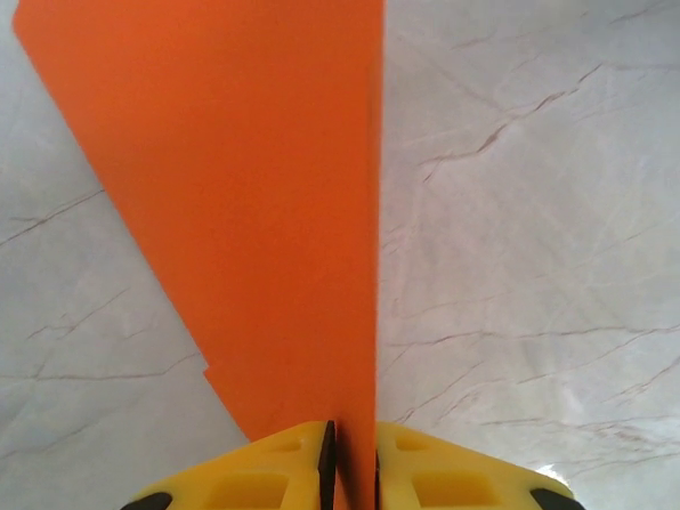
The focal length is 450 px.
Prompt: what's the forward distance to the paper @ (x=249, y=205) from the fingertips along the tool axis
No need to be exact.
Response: 0.05 m in the pointing direction.

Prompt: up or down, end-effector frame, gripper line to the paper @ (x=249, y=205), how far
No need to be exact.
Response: You need 0.04 m up.

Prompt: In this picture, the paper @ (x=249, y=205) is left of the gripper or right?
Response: Left, that's it.

